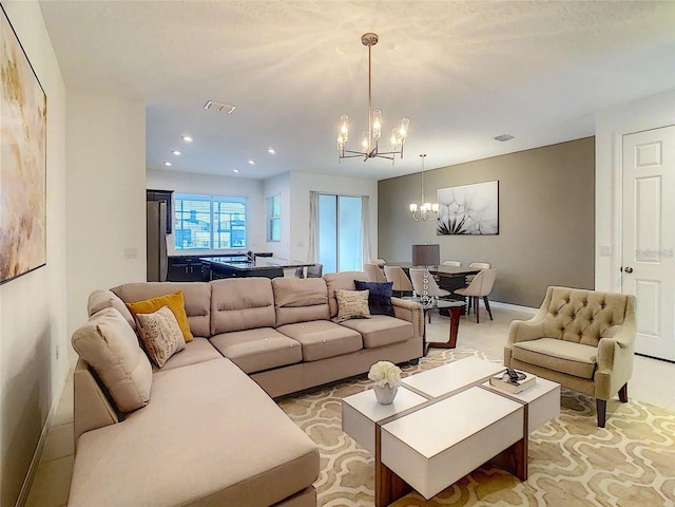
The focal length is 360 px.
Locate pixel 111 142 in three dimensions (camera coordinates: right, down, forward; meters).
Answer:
(-2.40, -1.18, 3.77)

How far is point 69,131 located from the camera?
3584 mm

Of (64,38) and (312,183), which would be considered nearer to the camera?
(64,38)

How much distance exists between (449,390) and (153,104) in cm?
413

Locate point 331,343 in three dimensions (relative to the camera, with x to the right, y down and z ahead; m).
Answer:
(-0.05, 0.75, 2.97)

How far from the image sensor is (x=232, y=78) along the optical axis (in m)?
3.36

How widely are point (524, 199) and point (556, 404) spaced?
189 inches

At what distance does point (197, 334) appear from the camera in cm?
296

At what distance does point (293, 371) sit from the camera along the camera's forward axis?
281 cm

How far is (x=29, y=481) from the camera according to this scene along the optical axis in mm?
1853

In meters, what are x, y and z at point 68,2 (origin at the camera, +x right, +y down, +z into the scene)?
(-1.72, -1.60, 2.27)

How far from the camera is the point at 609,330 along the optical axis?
2840 millimetres

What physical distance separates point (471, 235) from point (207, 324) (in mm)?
5585

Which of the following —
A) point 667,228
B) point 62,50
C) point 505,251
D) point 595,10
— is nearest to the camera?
point 595,10

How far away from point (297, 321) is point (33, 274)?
2.00 m

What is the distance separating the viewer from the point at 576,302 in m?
3.12

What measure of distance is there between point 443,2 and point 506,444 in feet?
8.62

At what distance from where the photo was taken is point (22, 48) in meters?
1.86

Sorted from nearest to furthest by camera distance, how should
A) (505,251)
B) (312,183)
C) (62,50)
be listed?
(62,50) < (505,251) < (312,183)

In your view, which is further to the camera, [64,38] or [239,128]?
[239,128]

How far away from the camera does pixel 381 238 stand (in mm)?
9219

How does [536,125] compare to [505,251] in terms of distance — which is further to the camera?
[505,251]

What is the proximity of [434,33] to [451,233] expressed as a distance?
17.0 feet
